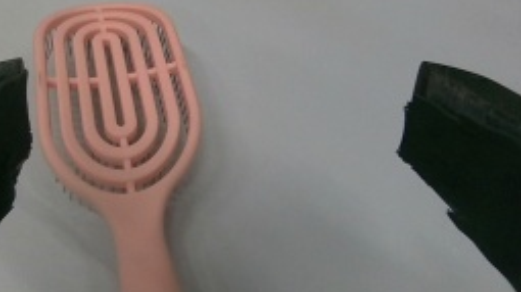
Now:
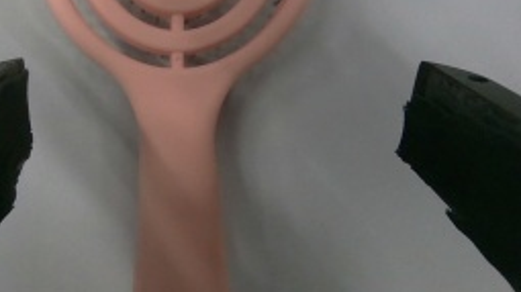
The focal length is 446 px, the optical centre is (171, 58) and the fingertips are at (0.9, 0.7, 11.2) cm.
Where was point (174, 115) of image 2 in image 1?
[136, 222]
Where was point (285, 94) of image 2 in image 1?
[210, 212]
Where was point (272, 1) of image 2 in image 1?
[181, 143]
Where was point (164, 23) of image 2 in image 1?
[120, 166]
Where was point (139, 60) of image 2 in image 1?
[108, 190]
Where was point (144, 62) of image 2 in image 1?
[110, 191]
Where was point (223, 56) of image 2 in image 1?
[158, 180]
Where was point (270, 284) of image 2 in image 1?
out of view
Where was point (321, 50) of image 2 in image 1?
[227, 180]
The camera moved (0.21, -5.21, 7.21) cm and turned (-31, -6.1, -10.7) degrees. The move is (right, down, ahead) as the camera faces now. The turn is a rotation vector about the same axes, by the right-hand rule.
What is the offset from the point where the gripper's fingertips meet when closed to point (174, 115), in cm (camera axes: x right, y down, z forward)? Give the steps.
In image 1: (136, 222)
Lens distortion: small
Corrected for the turn = (136, 222) rotated by (31, 6.1, 10.7) degrees = (179, -31)
Shift in y = -31 - 115 = -146 px
Pixels from centre = -31 - 58 = -89 px
Depth = (focal length * move down - pixels from centre * move ahead) / shift = (446 * (-5.21) - (-89) * 7.21) / (-146) = (-2323.66 - (-641.69)) / (-146) = -1681.97 / (-146) = 11.5 cm
Right of the camera = (x - centre x) * depth / focal length = (174 - 171) * 11.5 / 446 = 0.1 cm
Down from the camera = (y - centre y) * depth / focal length = (115 - 58) * 11.5 / 446 = 1.5 cm
From the fingertips = (right, down, depth) - fingertips = (0.1, 1.5, 11.5) - (0.9, 0.7, 11.2) = (-0.8, 0.8, 0.3) cm
Between the fingers? yes
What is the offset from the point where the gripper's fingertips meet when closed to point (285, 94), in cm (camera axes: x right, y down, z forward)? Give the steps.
In image 1: (210, 212)
Lens distortion: small
Corrected for the turn = (210, 212) rotated by (31, 6.1, 10.7) degrees = (251, -26)
Shift in y = -26 - 94 = -120 px
Pixels from centre = -26 - 58 = -84 px
Depth = (focal length * move down - pixels from centre * move ahead) / shift = (446 * (-5.21) - (-84) * 7.21) / (-120) = (-2323.66 - (-605.64)) / (-120) = -1718.02 / (-120) = 14.3 cm
Right of the camera = (x - centre x) * depth / focal length = (285 - 171) * 14.3 / 446 = 3.7 cm
Down from the camera = (y - centre y) * depth / focal length = (94 - 58) * 14.3 / 446 = 1.2 cm
From the fingertips = (right, down, depth) - fingertips = (3.7, 1.2, 14.3) - (0.9, 0.7, 11.2) = (2.8, 0.5, 3.1) cm
Between the fingers? no
